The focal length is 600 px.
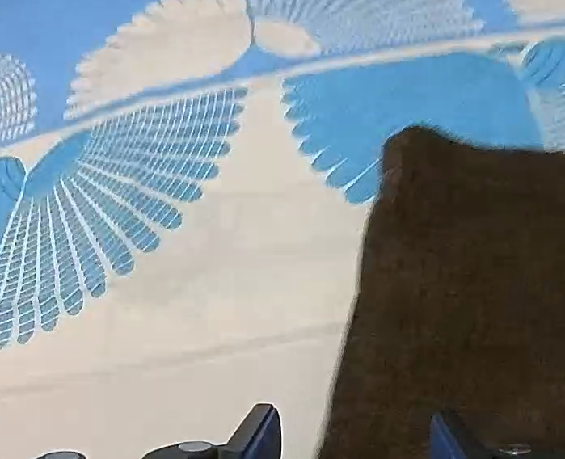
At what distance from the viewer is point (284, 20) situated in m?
0.400

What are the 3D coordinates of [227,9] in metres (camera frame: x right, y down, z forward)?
(-0.043, -0.163, 0.427)

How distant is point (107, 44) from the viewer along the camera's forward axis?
0.438 meters

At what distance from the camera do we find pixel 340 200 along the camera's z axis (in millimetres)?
290

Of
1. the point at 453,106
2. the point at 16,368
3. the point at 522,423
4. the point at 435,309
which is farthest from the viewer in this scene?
the point at 453,106

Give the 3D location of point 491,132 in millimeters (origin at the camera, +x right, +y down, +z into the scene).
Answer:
(106, -51, 295)

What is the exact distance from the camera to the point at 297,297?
261 mm

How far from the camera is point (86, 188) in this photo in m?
0.340

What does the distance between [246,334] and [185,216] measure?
80 millimetres

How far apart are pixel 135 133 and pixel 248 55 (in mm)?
89

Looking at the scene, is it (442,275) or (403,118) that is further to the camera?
(403,118)

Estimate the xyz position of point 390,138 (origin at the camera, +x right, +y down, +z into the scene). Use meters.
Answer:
(0.054, -0.047, 0.301)

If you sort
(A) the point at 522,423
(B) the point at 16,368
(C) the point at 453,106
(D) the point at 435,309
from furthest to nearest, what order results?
(C) the point at 453,106 → (B) the point at 16,368 → (D) the point at 435,309 → (A) the point at 522,423

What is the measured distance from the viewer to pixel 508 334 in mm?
216

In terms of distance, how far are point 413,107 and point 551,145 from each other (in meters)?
0.078

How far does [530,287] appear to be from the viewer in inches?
8.88

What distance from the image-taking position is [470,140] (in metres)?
0.296

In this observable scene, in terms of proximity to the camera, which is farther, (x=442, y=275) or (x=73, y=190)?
(x=73, y=190)

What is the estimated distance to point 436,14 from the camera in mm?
370

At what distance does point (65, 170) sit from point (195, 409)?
0.188 metres

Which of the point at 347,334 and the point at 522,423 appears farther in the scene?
the point at 347,334

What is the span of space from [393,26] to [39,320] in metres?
0.273

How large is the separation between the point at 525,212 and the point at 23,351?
24.8cm
